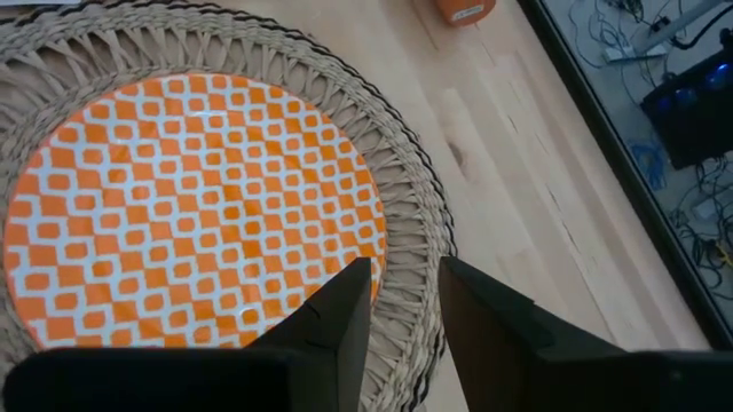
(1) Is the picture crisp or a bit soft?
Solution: A bit soft
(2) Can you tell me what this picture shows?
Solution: A black gripper is held above a wooden table with an orange and white patterned disc on a round woven mat, and there are cables and a dark device on the floor beyond the table's edge.
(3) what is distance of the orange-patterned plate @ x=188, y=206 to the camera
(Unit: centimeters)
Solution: about 23.4 centimeters
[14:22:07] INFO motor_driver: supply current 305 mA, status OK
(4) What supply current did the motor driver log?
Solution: The motor driver logged a supply current of 305 mA.
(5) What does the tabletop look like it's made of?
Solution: Wood
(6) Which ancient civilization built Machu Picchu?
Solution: The Inca
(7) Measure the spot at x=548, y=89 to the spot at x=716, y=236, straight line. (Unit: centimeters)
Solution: about 235.8 centimeters
